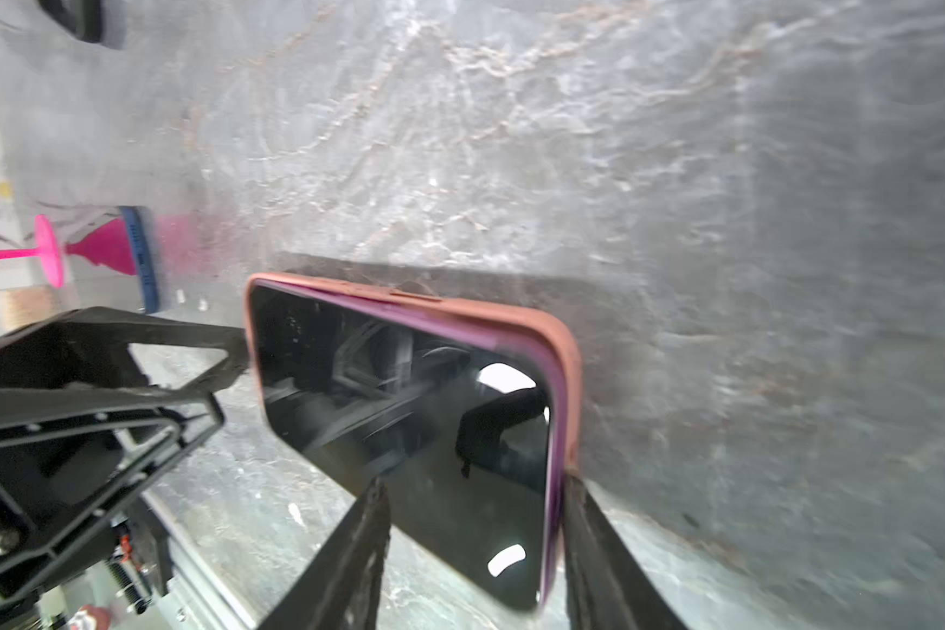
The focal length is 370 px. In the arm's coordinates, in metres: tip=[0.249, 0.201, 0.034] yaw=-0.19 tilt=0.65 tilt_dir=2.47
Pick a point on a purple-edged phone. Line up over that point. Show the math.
Purple-edged phone: at (404, 396)
Going straight down, the gripper lands at: (487, 477)
Gap right in the image ≈ -0.029 m
Gap up in the image ≈ 0.015 m
Image right, in the arm's axes = (cos(yaw), sin(yaw)) = (cos(-0.19), sin(-0.19)) = (0.982, -0.189)
Image up, in the arm's axes = (-sin(yaw), cos(yaw)) = (0.189, 0.982)
Move = gap right × image right + gap up × image up = -0.029 × (0.982, -0.189) + 0.015 × (0.189, 0.982) = (-0.026, 0.020) m
Goal = tip + move = (0.249, 0.201) + (-0.026, 0.020) = (0.223, 0.221) m
Distance to move = √((-0.026)² + 0.020²) = 0.033 m
Lined up before moving (within 0.02 m)? 0.033 ≥ 0.02, so no
